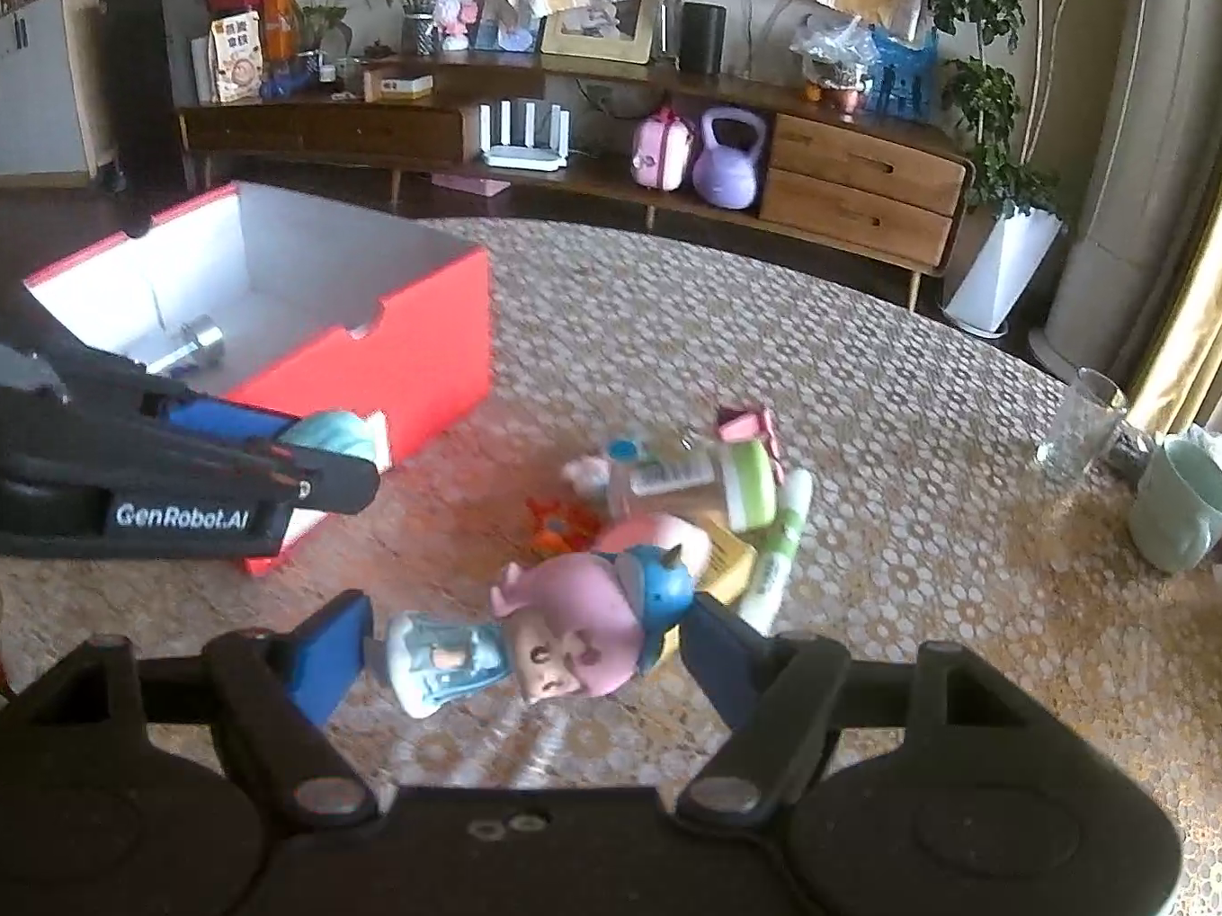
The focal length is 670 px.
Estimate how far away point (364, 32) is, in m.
1.982
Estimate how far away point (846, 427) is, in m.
0.449
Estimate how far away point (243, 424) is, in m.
0.210
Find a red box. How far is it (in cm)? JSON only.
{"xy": [361, 350], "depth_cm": 33.7}
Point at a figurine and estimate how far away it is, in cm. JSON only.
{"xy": [581, 621], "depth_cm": 12.5}
